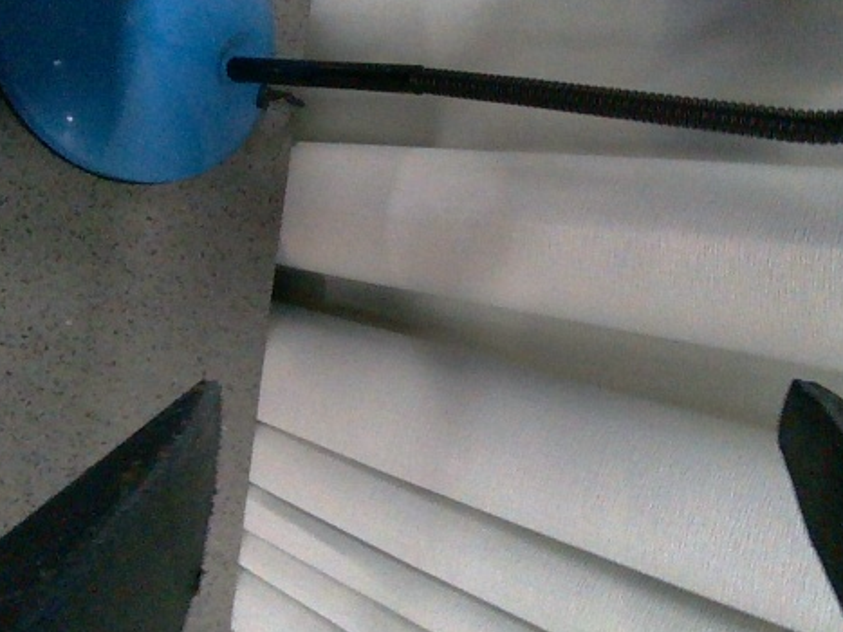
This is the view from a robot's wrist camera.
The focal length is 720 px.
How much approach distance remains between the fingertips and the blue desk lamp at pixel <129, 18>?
228 millimeters
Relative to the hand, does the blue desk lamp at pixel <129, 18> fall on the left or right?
left
